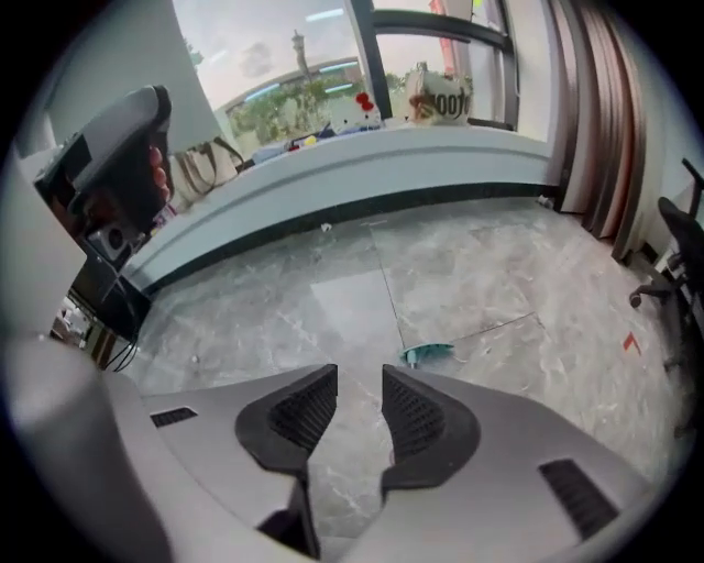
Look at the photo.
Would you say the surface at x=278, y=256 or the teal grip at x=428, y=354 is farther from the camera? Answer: The surface at x=278, y=256
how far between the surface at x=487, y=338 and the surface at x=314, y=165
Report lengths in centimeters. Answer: 84.3 cm
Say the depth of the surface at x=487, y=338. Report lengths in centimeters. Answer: 32.2 cm
